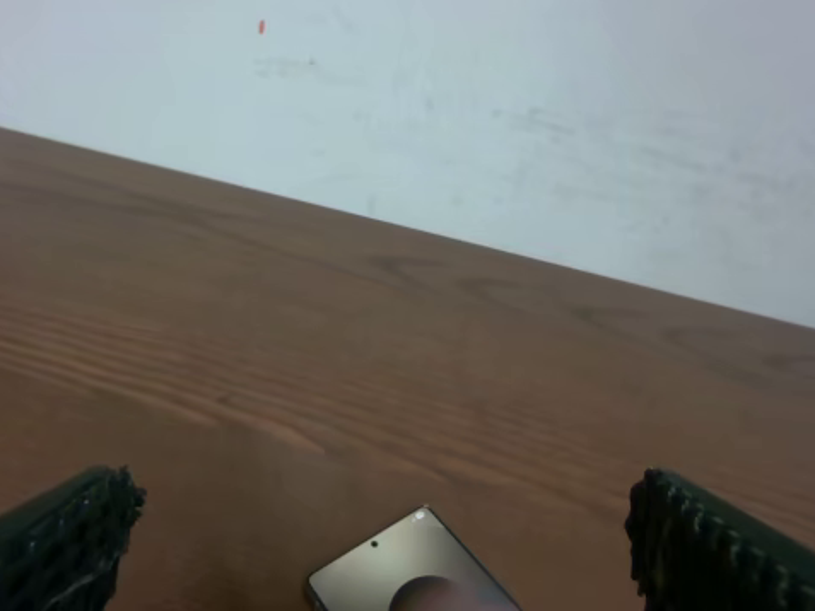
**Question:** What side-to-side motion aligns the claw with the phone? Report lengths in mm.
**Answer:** Right 13mm.

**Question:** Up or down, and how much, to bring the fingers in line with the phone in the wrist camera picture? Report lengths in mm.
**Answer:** Down 150mm.

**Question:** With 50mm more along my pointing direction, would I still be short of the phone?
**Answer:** Yes.

